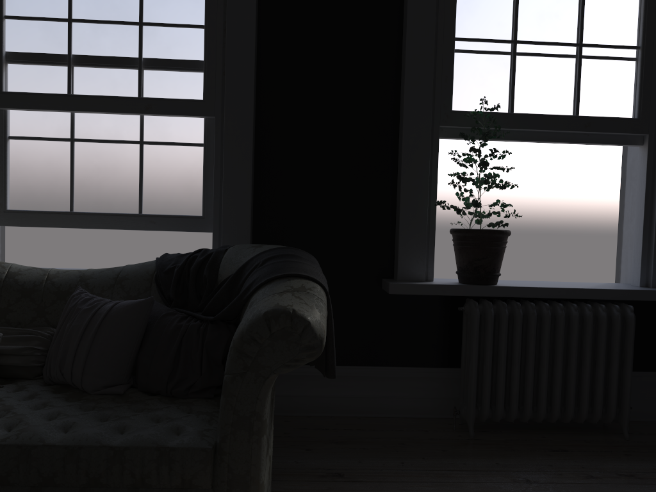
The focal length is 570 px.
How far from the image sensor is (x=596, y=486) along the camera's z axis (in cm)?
280

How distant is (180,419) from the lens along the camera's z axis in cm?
225

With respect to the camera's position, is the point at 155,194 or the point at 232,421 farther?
the point at 155,194

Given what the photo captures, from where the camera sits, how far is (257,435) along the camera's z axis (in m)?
2.06

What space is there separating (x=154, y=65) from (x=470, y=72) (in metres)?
1.98

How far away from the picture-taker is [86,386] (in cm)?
254

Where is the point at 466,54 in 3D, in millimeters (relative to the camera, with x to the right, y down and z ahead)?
(876, -1286, 3605)

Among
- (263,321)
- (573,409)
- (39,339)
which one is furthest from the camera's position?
(573,409)

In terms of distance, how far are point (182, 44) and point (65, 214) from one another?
129 cm

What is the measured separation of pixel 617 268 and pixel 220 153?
293cm

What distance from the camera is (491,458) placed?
10.2 feet

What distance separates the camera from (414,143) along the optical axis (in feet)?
11.7

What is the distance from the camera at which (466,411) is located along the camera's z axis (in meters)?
3.47

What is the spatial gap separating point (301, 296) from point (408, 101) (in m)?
1.86

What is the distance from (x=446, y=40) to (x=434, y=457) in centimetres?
250

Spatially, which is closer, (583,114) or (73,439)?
(73,439)

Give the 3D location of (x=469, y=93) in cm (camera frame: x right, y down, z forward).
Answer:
(90, -105, 362)

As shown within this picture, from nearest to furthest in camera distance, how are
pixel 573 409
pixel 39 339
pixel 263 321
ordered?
1. pixel 263 321
2. pixel 39 339
3. pixel 573 409

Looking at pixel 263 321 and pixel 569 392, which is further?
pixel 569 392

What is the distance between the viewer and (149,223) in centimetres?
359

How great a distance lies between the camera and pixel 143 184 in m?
3.60

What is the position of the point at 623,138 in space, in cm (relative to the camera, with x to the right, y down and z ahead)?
(193, -78, 371)

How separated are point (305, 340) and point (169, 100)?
2147 mm
